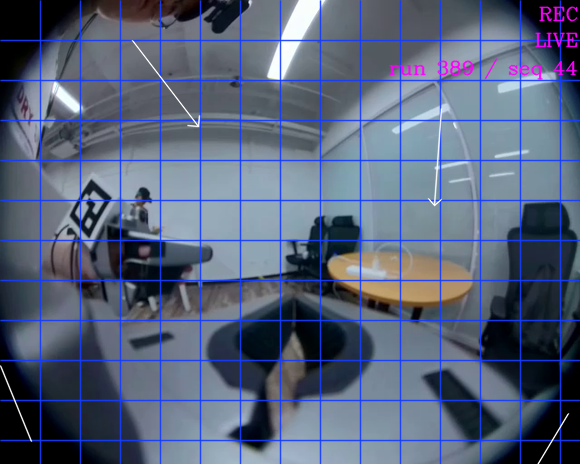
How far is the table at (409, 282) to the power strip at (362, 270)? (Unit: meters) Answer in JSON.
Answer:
{"estimate_m": 0.25}
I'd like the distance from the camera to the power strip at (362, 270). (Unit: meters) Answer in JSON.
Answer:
{"estimate_m": 0.69}
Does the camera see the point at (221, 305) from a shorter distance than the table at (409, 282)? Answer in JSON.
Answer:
{"estimate": false}
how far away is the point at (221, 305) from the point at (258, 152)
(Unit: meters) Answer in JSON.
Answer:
{"estimate_m": 2.53}
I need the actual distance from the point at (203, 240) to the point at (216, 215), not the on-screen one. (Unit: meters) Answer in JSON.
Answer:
{"estimate_m": 0.48}
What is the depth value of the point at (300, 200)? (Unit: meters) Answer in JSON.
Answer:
{"estimate_m": 2.56}
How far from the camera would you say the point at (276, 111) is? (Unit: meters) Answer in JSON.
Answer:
{"estimate_m": 2.19}
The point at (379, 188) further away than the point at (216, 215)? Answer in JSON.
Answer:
{"estimate": false}
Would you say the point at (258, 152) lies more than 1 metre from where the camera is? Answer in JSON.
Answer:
{"estimate": true}
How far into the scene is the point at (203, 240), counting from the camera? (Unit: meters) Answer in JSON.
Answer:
{"estimate_m": 2.05}
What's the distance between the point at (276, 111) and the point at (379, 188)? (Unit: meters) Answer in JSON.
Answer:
{"estimate_m": 2.41}
